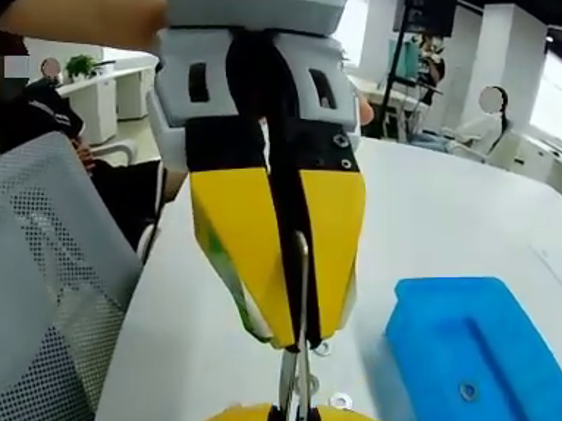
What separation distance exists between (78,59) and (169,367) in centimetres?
382.0

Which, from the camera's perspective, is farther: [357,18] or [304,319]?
[357,18]

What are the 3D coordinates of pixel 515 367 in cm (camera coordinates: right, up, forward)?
(20.2, -12.5, 18.3)

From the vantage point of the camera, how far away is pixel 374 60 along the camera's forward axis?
3.797 m

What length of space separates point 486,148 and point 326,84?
2.292m

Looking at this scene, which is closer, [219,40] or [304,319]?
[304,319]

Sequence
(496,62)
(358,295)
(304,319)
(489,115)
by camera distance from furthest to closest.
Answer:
(496,62) > (489,115) > (358,295) > (304,319)

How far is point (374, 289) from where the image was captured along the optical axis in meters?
0.284

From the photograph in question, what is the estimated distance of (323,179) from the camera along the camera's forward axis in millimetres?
92

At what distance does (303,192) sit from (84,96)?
3425mm

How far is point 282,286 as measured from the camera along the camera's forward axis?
77mm

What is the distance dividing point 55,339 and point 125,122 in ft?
13.504

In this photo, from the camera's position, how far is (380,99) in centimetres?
210.8

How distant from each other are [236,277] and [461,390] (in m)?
0.220

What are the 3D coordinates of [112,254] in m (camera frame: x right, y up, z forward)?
(-0.159, -0.035, 0.259)

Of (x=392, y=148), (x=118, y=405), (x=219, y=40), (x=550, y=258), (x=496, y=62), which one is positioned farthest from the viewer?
(x=496, y=62)

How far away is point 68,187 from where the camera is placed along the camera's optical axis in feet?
0.722

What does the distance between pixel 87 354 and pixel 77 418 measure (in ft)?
0.194

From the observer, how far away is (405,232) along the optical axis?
387 mm

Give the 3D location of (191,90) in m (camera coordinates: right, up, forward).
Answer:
(-0.032, 0.044, 0.101)

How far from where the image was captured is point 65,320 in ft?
0.653

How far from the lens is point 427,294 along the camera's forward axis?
224 mm

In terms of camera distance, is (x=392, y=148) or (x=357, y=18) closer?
(x=392, y=148)
